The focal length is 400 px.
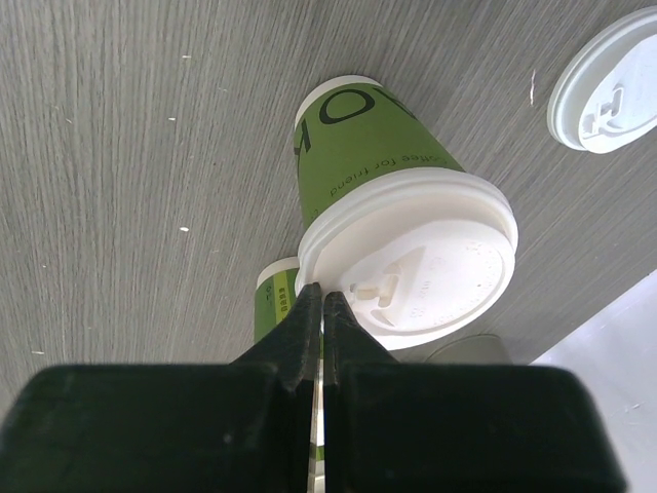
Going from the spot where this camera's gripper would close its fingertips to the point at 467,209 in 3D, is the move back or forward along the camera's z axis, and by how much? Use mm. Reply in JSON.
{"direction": "back", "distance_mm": 21}

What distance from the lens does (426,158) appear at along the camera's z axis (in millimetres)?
140

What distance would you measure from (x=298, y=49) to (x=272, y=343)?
16.5 centimetres

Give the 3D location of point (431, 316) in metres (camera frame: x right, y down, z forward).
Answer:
(0.040, 0.028, 0.160)

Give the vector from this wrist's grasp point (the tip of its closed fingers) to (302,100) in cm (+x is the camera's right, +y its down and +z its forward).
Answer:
(-1.3, -9.8, 7.2)

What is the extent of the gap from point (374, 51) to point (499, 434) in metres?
0.214

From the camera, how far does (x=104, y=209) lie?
24.4 cm

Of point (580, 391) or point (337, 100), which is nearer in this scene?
point (580, 391)

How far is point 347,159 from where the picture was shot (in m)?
0.153

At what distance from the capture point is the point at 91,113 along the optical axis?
0.202 m

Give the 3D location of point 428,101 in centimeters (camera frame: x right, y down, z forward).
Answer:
(5.8, -8.6, 23.8)

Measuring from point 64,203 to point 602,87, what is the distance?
32.4 cm

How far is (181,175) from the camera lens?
9.41 inches

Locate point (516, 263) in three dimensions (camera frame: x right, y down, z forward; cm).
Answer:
(18.0, 1.7, 38.6)

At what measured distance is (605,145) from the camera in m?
0.268

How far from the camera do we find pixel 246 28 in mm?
189

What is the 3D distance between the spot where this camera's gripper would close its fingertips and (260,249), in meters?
0.158

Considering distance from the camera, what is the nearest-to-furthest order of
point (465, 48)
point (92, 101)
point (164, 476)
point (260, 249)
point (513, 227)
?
1. point (164, 476)
2. point (513, 227)
3. point (92, 101)
4. point (465, 48)
5. point (260, 249)

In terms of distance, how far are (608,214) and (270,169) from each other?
0.309m

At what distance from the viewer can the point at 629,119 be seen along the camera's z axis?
10.28 inches

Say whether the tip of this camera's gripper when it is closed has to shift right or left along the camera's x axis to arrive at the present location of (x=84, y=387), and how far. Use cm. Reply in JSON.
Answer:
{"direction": "left", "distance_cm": 1.7}

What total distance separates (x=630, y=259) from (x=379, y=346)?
1.520 feet

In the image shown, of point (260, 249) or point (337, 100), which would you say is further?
point (260, 249)

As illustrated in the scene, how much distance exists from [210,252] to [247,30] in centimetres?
15.4

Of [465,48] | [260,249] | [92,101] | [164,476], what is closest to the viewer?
[164,476]

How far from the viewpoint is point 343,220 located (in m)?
0.129

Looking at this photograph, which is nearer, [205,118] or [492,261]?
[492,261]
